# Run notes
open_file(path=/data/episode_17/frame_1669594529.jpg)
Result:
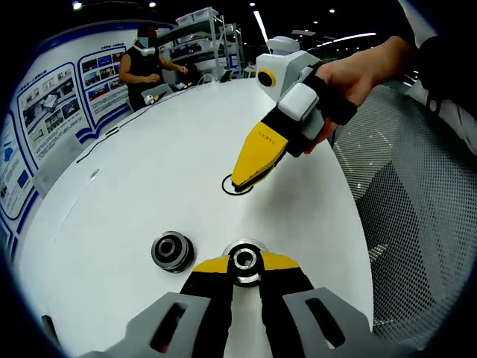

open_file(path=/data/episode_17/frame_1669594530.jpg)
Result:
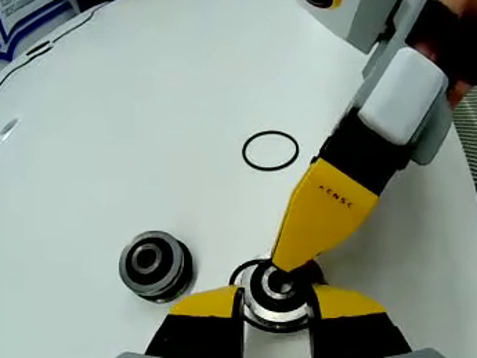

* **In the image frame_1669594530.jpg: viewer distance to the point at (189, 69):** 0.35 m
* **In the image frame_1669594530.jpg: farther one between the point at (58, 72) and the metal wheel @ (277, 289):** the point at (58, 72)
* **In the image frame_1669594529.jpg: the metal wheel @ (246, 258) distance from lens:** 0.13 m
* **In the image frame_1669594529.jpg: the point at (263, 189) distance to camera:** 0.20 m
